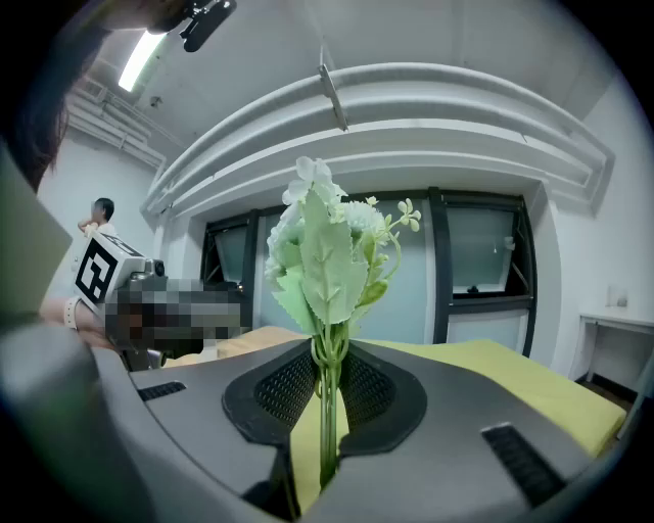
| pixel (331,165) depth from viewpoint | 0.97 metres |
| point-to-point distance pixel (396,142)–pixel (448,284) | 1.01 metres |
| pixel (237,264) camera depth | 1.69 metres |
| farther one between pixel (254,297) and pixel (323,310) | pixel (254,297) |
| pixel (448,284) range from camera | 0.87 metres |
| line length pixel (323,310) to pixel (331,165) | 1.12 metres |
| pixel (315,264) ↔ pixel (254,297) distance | 1.55 metres |
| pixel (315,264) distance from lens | 0.08 metres |
